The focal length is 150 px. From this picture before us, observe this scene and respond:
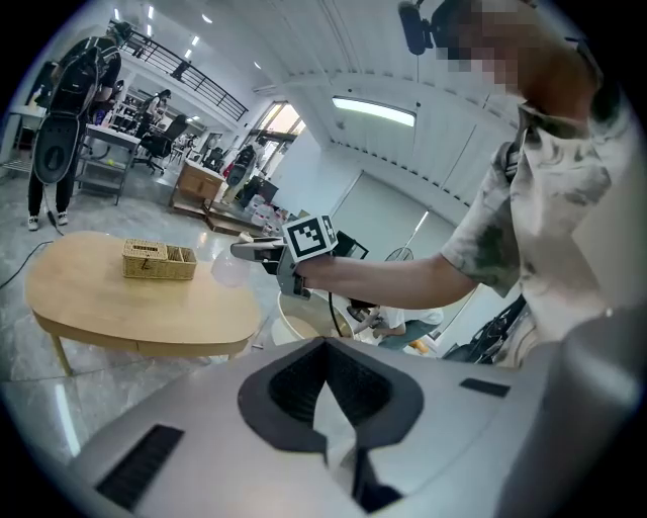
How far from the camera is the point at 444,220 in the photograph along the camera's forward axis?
2755 mm

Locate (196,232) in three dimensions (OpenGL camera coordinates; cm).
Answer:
(-181.1, 38.0, -178.7)

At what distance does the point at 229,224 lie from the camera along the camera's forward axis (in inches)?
98.18

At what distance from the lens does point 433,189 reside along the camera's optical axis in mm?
2645

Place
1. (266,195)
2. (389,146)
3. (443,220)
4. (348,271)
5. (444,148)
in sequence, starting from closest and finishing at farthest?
1. (348,271)
2. (444,148)
3. (389,146)
4. (443,220)
5. (266,195)

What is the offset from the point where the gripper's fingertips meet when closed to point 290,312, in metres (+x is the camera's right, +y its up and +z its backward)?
(-0.287, -0.394, -1.115)

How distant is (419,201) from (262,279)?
344.5cm

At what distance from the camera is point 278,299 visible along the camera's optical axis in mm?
909

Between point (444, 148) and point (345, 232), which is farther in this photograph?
point (345, 232)

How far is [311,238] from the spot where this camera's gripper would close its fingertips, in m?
0.162

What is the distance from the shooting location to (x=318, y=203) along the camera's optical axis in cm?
372.6

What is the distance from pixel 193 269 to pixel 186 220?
2.098 meters

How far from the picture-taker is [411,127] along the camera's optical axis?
1.670 meters

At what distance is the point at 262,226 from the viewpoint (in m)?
3.279

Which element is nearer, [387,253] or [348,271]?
[348,271]

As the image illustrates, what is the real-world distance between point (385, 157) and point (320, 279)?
3699 millimetres

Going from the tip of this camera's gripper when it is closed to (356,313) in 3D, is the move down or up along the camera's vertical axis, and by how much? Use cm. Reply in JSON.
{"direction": "down", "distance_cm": 95.8}

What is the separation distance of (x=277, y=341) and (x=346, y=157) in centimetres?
415.2

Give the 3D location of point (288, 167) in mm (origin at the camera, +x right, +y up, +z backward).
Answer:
(-1059, 2741, -4114)

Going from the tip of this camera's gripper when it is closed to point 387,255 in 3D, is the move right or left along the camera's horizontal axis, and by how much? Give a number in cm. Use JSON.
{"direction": "right", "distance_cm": 138.3}

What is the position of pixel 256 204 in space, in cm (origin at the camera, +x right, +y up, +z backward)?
(-157.2, 125.6, -326.9)

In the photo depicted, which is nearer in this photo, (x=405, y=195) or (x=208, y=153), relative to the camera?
(x=405, y=195)

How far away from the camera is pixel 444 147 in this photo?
62.51 inches

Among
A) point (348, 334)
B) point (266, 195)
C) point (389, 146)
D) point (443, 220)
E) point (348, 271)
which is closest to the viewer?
point (348, 271)

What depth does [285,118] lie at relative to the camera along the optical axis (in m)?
4.925

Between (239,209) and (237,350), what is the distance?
3.388 m

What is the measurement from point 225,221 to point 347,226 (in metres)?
2.581
